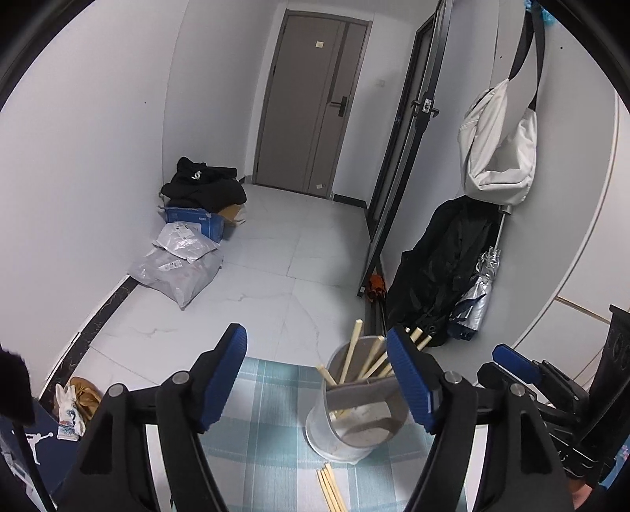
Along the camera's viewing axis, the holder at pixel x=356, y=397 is ten inches out.
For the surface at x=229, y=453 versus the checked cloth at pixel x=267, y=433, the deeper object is the checked cloth at pixel x=267, y=433.
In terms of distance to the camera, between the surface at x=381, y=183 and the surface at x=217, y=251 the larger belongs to the surface at x=381, y=183.
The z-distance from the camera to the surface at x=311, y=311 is forty-four inches.
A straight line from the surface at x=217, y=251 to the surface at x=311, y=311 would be twenty-three inches long.
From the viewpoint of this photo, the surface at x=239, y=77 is fifty-six inches away.
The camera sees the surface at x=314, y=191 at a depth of ninety-seven inches.
